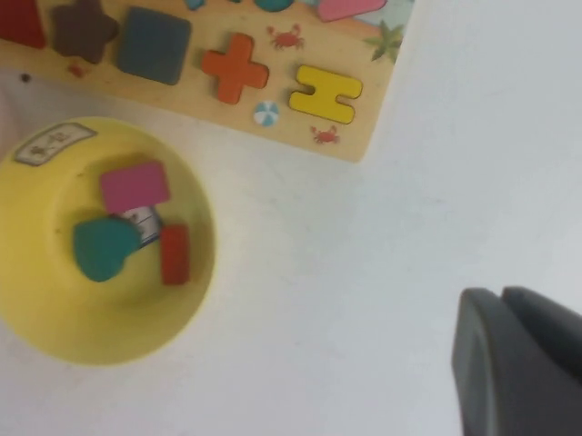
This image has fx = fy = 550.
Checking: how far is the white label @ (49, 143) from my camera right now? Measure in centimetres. 27.5 centimetres.
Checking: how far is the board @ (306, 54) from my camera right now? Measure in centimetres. 28.8 centimetres.
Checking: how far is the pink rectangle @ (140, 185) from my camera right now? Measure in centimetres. 29.7 centimetres.
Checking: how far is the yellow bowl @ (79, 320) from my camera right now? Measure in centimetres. 29.9 centimetres.
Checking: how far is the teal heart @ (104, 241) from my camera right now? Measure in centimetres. 30.0 centimetres.
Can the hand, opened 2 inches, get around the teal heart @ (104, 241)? Yep.
